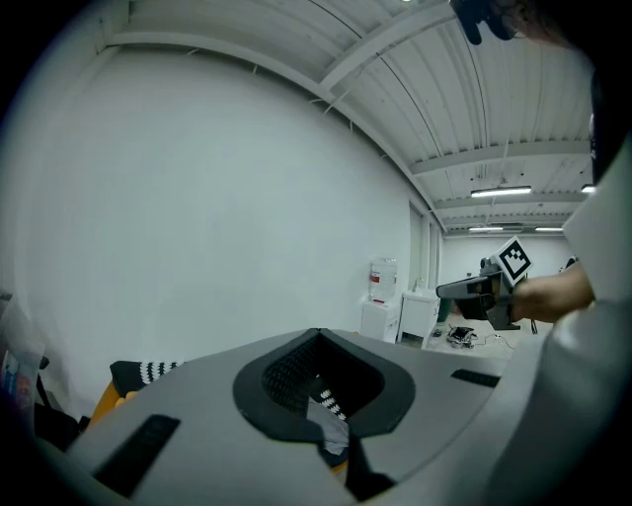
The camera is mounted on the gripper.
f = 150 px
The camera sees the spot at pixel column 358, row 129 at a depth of 155.7 centimeters.
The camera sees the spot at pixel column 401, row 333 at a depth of 210.7 centimeters.
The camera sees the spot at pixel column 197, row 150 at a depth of 60.9 centimeters.
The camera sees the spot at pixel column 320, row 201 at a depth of 113.9 centimeters.
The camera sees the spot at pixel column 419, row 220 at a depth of 352.3 centimeters.
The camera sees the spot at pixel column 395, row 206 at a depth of 203.6 centimeters.
